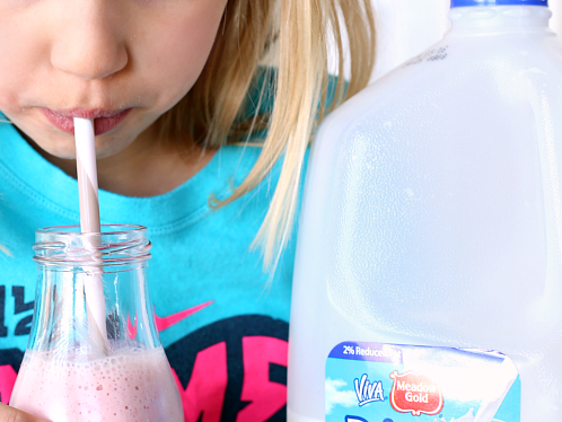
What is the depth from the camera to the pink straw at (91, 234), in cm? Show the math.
Opposite edges: (82, 118), (99, 348)
True span across the view: about 13.4 cm
Span in pixels = sqrt((99 - 82)^2 + (348 - 118)^2) = 231 px
Focal length: about 970 px
Depth = focal length * true span / span in pixels = 970 * 13.4 / 231 = 56.3 cm
